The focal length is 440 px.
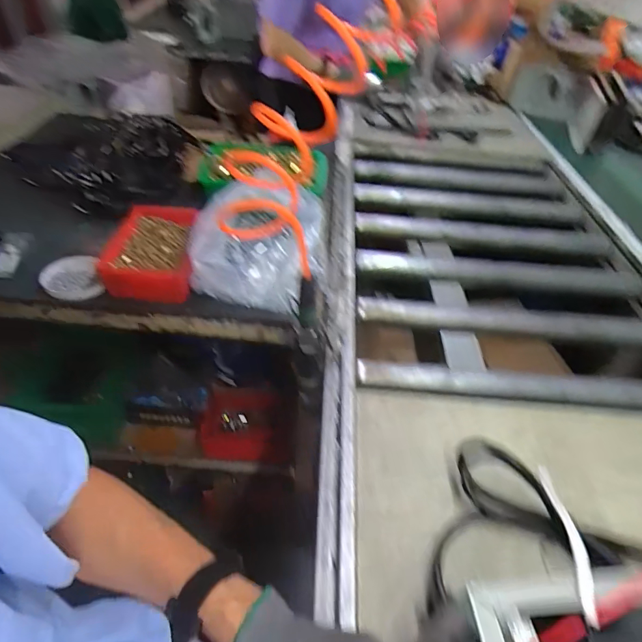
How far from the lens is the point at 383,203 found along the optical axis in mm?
1105

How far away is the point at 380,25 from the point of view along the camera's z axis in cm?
138.0

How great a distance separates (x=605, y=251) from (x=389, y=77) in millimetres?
997

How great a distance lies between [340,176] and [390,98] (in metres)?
0.528

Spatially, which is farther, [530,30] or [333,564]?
[530,30]

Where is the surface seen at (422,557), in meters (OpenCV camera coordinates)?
(0.107, 0.247, 0.452)

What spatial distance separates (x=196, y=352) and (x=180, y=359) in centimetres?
4.1

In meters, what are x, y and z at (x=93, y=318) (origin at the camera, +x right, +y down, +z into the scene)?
(-0.351, -0.004, 0.672)

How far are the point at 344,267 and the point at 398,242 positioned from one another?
275 mm

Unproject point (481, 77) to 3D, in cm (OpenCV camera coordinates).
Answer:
(65.3, -98.9, 178.5)

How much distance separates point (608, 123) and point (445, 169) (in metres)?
0.553

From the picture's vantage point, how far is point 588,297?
2.975 ft

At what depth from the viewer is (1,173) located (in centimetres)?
92.5

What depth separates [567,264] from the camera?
0.943m

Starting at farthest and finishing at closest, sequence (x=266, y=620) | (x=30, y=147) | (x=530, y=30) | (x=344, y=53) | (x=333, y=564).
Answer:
(x=530, y=30) > (x=344, y=53) > (x=30, y=147) > (x=333, y=564) > (x=266, y=620)

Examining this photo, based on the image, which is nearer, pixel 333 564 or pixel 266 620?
pixel 266 620

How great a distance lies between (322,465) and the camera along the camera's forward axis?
0.514 metres

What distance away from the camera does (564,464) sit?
0.532 m

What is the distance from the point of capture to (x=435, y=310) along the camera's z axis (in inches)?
30.62

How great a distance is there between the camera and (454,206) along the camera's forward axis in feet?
3.599

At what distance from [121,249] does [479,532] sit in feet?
2.167

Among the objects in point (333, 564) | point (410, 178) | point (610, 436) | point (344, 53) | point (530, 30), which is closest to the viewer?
point (333, 564)

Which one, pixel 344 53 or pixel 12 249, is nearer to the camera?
pixel 12 249
